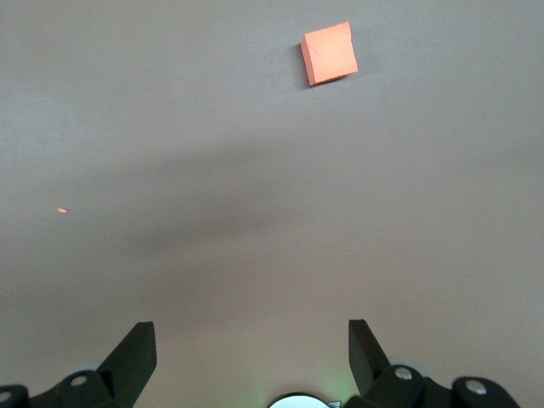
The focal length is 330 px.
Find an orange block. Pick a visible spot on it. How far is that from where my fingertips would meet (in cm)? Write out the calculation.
Where the fingertips would meet: at (252, 325), depth ≈ 16.4 cm
Orange block: at (329, 53), depth ≈ 44.1 cm
Forward = object depth - fingertip depth = 44.1 - 16.4 = 27.7 cm
Right of the fingertips ≈ 8.5 cm
Down from the fingertips ≈ -26.5 cm
Total distance = √(forward² + right² + down²) = √(27.7² + 8.5² + (-26.5)²) = 39.3 cm
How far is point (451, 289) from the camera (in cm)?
60.2
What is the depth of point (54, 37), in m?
0.468
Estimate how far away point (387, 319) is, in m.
0.619
